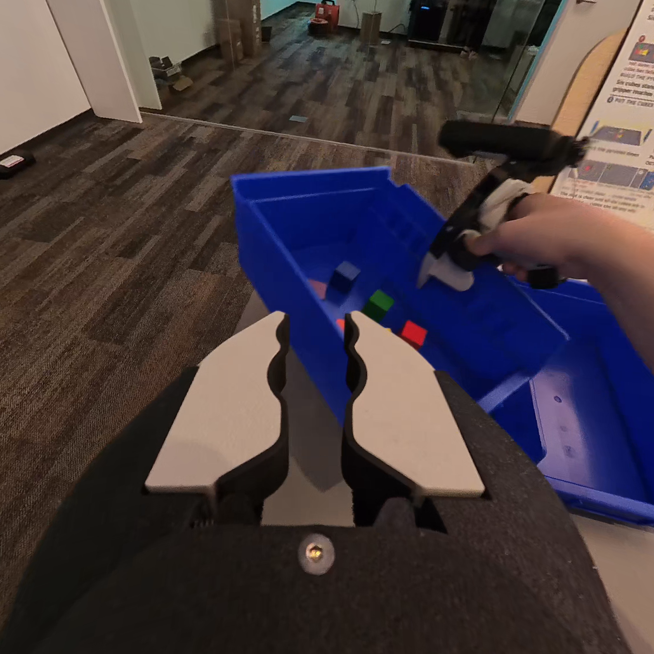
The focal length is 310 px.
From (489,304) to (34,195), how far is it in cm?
255.7

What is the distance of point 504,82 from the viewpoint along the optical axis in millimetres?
4000

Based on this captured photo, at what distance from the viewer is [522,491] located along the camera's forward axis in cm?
6.3

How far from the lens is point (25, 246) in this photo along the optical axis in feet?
5.120

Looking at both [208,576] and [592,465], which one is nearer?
[208,576]

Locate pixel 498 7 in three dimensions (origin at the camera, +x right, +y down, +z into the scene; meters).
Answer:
(2.272, -4.261, 4.365)

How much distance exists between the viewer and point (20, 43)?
2.005 m

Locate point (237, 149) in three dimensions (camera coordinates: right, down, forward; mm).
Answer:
(-709, -1381, 2464)

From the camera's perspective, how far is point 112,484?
2.37 inches

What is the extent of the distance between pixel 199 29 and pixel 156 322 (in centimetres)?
438.1

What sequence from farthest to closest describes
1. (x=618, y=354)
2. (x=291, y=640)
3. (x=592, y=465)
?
(x=618, y=354)
(x=592, y=465)
(x=291, y=640)

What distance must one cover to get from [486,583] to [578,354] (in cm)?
59.8

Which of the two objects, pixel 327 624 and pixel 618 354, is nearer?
pixel 327 624

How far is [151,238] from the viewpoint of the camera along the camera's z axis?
1.685 metres

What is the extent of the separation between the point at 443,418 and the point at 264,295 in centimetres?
27.3

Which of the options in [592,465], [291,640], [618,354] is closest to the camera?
[291,640]

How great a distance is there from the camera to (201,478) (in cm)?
6.2

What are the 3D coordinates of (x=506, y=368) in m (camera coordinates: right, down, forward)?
(0.190, 0.046, 0.338)

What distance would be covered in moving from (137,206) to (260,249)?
6.618ft

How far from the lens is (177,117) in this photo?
2770mm

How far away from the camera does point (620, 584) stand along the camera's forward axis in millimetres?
323

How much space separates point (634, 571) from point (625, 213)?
457 mm
